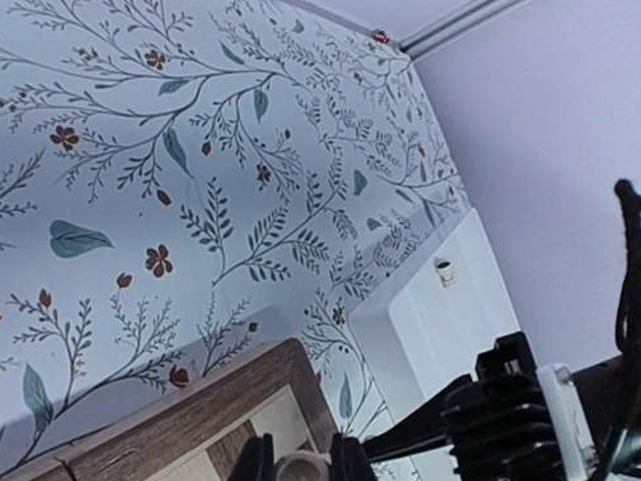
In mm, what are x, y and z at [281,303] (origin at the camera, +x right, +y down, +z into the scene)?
(-24, 40, 274)

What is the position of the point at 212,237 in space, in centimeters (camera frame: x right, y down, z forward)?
(-6.2, -0.1, 24.8)

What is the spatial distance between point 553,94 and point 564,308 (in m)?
0.32

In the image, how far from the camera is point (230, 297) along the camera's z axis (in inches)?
9.64

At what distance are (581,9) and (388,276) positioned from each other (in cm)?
50.4

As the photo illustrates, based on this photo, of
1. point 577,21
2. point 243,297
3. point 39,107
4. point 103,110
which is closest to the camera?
point 39,107

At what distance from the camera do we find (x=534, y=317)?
24.45 inches

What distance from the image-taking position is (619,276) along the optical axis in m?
0.54

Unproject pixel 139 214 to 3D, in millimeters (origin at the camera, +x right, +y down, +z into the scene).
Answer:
(-94, -13, 216)

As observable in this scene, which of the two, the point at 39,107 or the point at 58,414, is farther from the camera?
the point at 39,107

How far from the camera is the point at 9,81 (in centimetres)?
17.3

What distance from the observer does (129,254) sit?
0.20 metres

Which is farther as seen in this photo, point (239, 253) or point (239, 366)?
point (239, 253)

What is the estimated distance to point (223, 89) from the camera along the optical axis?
0.29 meters

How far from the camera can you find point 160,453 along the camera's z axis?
16.0cm

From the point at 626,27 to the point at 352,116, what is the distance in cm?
44.6

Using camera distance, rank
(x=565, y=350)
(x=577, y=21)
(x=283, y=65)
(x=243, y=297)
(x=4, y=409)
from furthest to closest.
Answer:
(x=565, y=350) → (x=577, y=21) → (x=283, y=65) → (x=243, y=297) → (x=4, y=409)

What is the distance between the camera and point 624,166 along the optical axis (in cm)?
51.2

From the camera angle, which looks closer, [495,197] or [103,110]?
[103,110]

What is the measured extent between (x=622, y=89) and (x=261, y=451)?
25.73 inches

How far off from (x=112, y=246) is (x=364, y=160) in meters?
0.27

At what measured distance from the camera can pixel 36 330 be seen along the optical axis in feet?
0.52

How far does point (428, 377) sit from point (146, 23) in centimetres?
36.6
